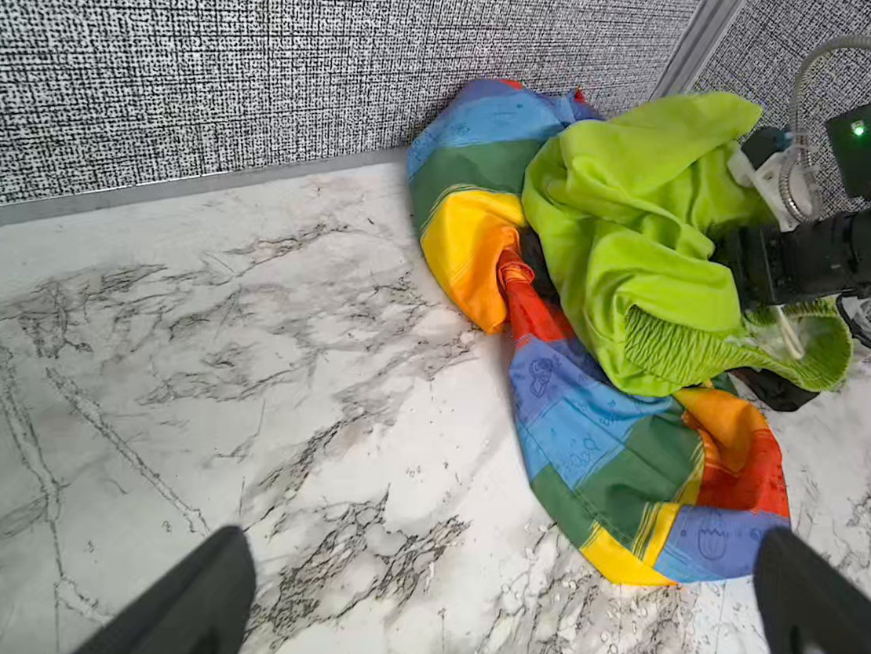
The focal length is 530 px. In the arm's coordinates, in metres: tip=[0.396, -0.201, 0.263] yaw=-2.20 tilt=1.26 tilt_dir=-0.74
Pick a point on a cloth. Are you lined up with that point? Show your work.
Cloth: pixel (656, 476)
Where the gripper would land if lowered vertically: below the picture
Offset right in the picture ≈ 0.202 m
Offset up in the picture ≈ 0.130 m
Picture right, in the arm's axes = (cos(yaw), sin(yaw)) = (cos(-2.20), sin(-2.20)) = (-0.589, -0.808)
Picture up, in the arm's axes = (-sin(yaw), cos(yaw)) = (0.808, -0.589)
Move = offset right * picture right + offset up * picture up = 0.202 * (-0.589, -0.808) + 0.130 * (0.808, -0.589) = (-0.014, -0.240) m
Target = tip + move = (0.396, -0.201) + (-0.014, -0.240) = (0.382, -0.441) m
Distance to move = sqrt((-0.014)^2 + (-0.240)^2) = 0.240 m
Lined up (within 0.02 m)? 0.240 >= 0.02, so no
